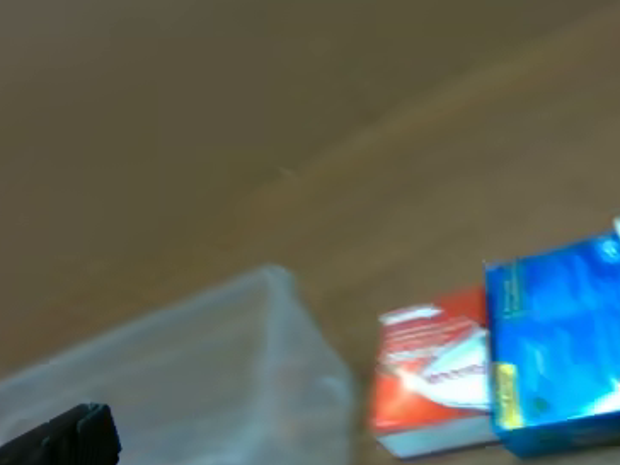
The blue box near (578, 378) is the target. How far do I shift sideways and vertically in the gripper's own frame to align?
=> right 3.8 inches; down 3.9 inches
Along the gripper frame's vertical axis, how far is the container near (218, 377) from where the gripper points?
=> down 7.7 inches
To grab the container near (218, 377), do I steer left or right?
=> left
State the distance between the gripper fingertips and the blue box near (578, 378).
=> 7.7 inches
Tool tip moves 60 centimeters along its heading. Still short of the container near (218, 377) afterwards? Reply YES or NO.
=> NO
